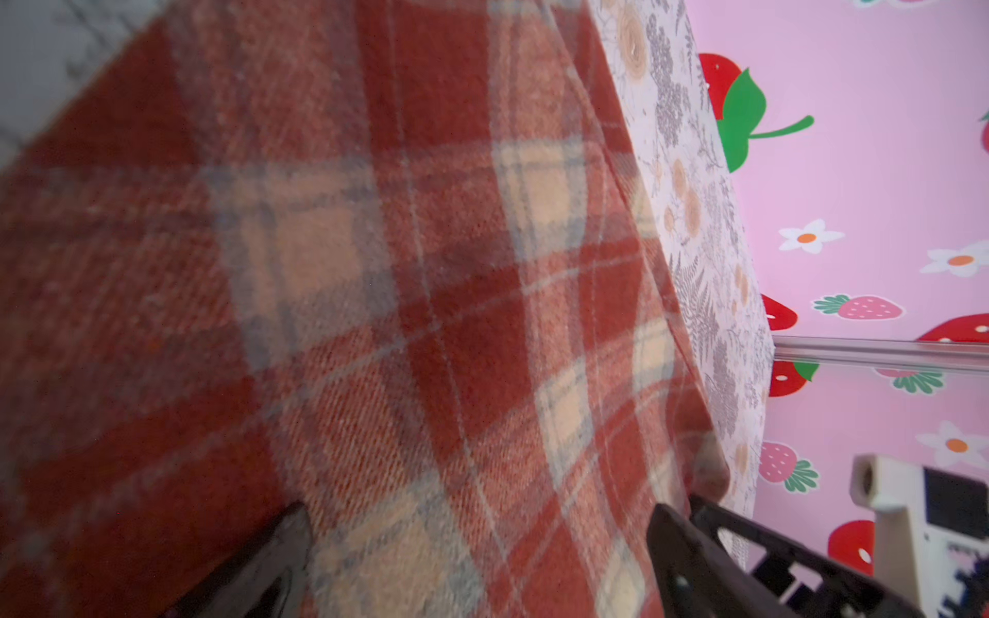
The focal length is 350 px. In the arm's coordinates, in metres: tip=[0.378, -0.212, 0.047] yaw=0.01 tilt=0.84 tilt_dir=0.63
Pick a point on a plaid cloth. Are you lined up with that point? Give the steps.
Plaid cloth: pixel (338, 288)
Spot straight below the gripper: (424, 491)
Error right in the image ≈ -0.025 m
Error up in the image ≈ 0.060 m
Image right, in the arm's axes = (cos(yaw), sin(yaw)) = (cos(0.01), sin(0.01)) = (1.000, 0.010)
Image up, in the arm's axes = (-sin(yaw), cos(yaw)) = (-0.010, 1.000)
Move = error right * image right + error up * image up = -0.025 * (1.000, 0.010) + 0.060 * (-0.010, 1.000) = (-0.026, 0.060) m
Goal = tip + move = (0.378, -0.212) + (-0.026, 0.060) = (0.352, -0.152) m
Length of the move = sqrt((-0.026)^2 + 0.060^2) = 0.065 m
Lined up (within 0.02 m)? 0.065 >= 0.02, so no
